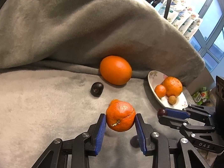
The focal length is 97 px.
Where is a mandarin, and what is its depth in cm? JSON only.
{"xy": [120, 116], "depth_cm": 11.0}
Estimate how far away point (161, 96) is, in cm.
25.4
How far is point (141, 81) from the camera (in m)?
0.291
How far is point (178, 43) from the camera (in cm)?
22.8
